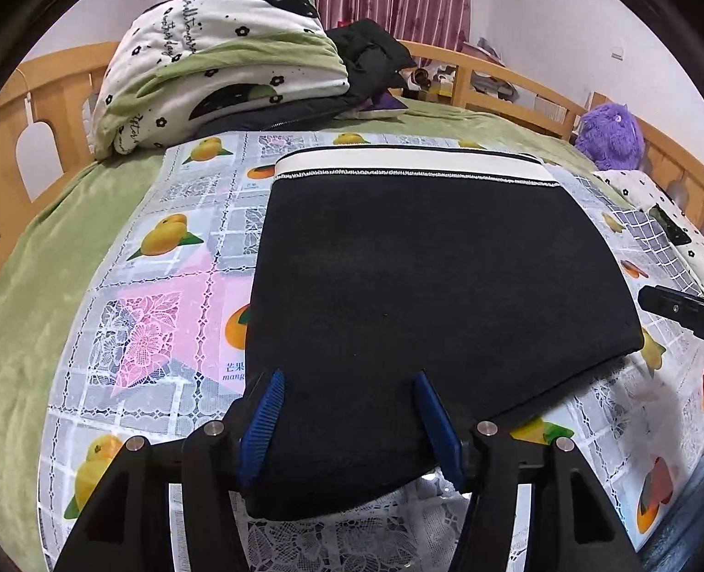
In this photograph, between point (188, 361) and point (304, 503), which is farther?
point (188, 361)

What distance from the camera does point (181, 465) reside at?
0.058 metres

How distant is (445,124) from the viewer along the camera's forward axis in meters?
0.673

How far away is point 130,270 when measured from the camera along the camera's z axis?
0.205 meters

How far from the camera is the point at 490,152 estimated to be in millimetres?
264

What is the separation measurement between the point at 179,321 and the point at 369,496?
165 mm

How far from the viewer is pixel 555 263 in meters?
0.176

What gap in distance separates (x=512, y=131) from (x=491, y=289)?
38.73 inches

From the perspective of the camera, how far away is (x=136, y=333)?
0.160 metres

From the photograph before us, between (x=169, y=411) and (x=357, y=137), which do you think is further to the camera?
(x=357, y=137)

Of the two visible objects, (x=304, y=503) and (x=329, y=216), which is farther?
(x=329, y=216)

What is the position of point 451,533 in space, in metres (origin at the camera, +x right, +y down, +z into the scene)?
(0.049, 0.118, 0.090)

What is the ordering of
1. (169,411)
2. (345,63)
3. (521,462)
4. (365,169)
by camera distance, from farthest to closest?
1. (345,63)
2. (365,169)
3. (169,411)
4. (521,462)

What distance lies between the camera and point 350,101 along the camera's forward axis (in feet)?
1.695

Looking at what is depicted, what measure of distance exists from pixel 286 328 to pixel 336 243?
0.229 ft

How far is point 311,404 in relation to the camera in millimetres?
114

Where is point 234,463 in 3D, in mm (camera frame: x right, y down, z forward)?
(-32, 48, 61)

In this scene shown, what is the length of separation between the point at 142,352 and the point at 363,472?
0.161 m

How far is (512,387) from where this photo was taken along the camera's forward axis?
0.116 m

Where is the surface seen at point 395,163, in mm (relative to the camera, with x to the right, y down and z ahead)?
(41, -117, 248)

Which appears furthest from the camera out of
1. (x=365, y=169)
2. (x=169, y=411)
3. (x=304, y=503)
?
(x=365, y=169)

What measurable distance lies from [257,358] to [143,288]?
14.5cm

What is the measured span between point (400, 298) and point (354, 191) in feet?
0.371
